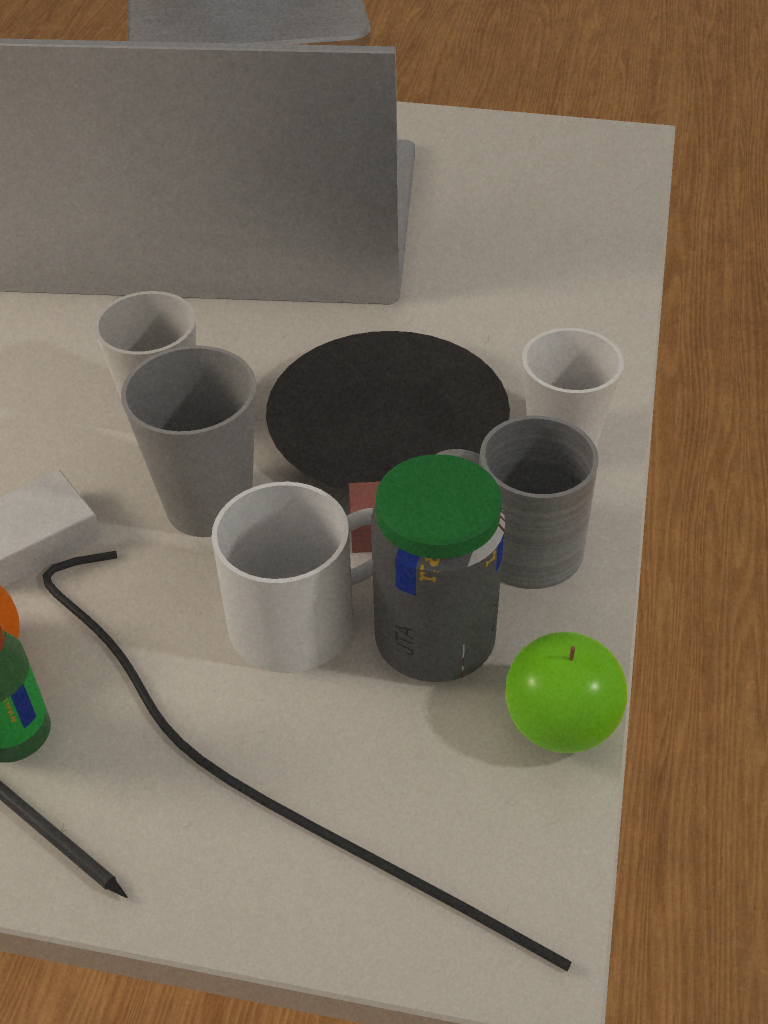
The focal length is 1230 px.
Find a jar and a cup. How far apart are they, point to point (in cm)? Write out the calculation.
Jar: pixel (436, 566), depth: about 65.9 cm
Cup: pixel (201, 455), depth: about 75.6 cm
Gap in the image plane: about 15.4 cm
Depth gap = 75.6 - 65.9 = 9.7 cm
Straight-line distance = sqrt(gap in the image plane^2 + depth gap^2) = sqrt(15.4^2 + 9.7^2) = 18.2 cm
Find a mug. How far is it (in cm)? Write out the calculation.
Position in the image: (281, 549)
Edge pixels: (292, 482), (292, 672)
Size in the image = 672 - 482 = 190 px
Actual size: about 11.5 cm
Distance = focal length * actual size / size in the image = 1230 * 11.5 / 190 = 74.4 cm
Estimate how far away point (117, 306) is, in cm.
86.1
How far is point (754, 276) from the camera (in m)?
2.454
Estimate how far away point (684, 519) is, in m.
2.007
